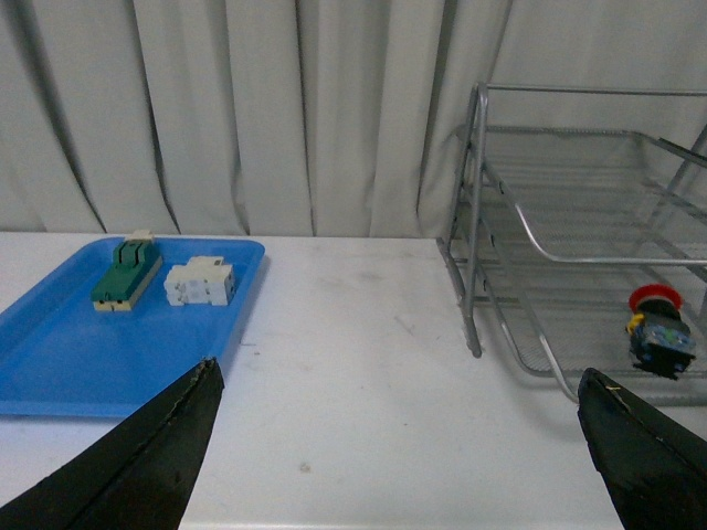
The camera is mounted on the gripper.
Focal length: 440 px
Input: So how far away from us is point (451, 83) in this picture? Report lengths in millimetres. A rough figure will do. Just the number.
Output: 600
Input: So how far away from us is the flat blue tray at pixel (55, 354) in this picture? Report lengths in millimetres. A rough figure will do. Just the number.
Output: 496
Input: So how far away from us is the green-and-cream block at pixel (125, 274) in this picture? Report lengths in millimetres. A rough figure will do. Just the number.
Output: 584
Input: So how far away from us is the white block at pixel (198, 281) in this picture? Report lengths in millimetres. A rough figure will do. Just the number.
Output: 561
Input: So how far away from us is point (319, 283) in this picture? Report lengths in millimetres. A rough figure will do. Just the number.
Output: 633
